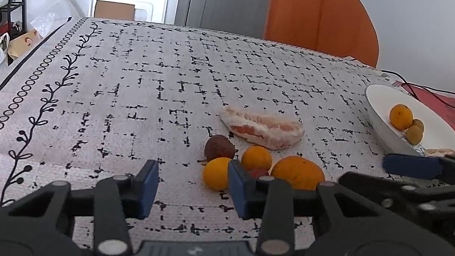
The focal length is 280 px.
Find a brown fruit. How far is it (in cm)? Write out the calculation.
Location: (219, 146)
Edge pixels: (204, 148), (234, 146)
Apparent size = √((234 - 204)² + (148 - 146)²) = 30 px
Real size ≈ 2.3 cm
Depth = focal length × real size / apparent size = 280 × 2.3 / 30 = 21.5 cm
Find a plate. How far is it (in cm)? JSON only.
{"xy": [382, 97], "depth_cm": 34.1}
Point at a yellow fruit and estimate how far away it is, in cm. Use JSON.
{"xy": [216, 170], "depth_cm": 18.6}
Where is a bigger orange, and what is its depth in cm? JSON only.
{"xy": [401, 116], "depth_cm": 30.9}
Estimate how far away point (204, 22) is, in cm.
167.7
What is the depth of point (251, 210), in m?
0.095
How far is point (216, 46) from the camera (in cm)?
43.0
